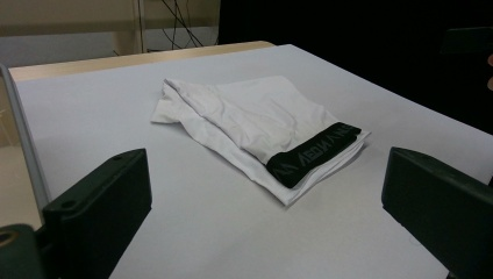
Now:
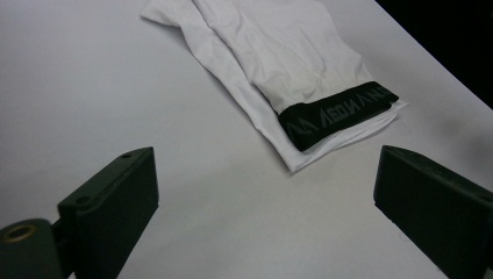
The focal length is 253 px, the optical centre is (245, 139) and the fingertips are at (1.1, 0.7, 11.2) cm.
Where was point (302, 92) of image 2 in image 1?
[280, 145]
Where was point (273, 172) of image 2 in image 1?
[272, 209]
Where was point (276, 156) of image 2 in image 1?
[271, 196]
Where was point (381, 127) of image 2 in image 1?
[353, 155]
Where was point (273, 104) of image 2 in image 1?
[260, 158]
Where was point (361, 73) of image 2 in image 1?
[326, 119]
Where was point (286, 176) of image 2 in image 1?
[283, 210]
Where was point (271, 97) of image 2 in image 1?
[257, 154]
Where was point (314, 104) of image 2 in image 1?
[292, 151]
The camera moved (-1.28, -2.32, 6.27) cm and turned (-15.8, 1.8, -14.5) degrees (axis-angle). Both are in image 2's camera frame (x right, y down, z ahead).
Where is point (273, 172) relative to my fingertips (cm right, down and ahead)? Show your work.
Match in image 1: (272, 209)
Lens distortion: small
With the camera's turn undone = (272, 209) rotated by (15.8, -1.8, 14.5) degrees = (254, 141)
Disparity in y = 141 − 172 = -31 px
Pixels from centre = 141 − 139 = 2 px
Depth = (focal length × move down − pixels from centre × move ahead) / disparity = (253 × (-2.32) − 2 × 6.27) / (-31) = (-586.96 − 12.54) / (-31) = -599.5 / (-31) = 19.3 cm
Right of the camera = (x − centre x) × depth / focal length = (273 − 245) × 19.3 / 253 = 2.1 cm
Down from the camera = (y − centre y) × depth / focal length = (172 − 139) × 19.3 / 253 = 2.5 cm
From the fingertips = (right, down, depth) − fingertips = (2.1, 2.5, 19.3) − (1.1, 0.7, 11.2) = (1.0, 1.8, 8.1) cm
Between the fingers? no
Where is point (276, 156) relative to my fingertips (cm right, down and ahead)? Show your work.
Match in image 1: (271, 196)
Lens distortion: small
With the camera's turn undone = (271, 196) rotated by (15.8, -1.8, 14.5) degrees = (256, 130)
Disparity in y = 130 − 156 = -26 px
Pixels from centre = 130 − 139 = -9 px
Depth = (focal length × move down − pixels from centre × move ahead) / disparity = (253 × (-2.32) − (-9) × 6.27) / (-26) = (-586.96 − (-56.43)) / (-26) = -530.53 / (-26) = 20.4 cm
Right of the camera = (x − centre x) × depth / focal length = (276 − 245) × 20.4 / 253 = 2.5 cm
Down from the camera = (y − centre y) × depth / focal length = (156 − 139) × 20.4 / 253 = 1.4 cm
From the fingertips = (right, down, depth) − fingertips = (2.5, 1.4, 20.4) − (1.1, 0.7, 11.2) = (1.4, 0.7, 9.2) cm
Between the fingers? no
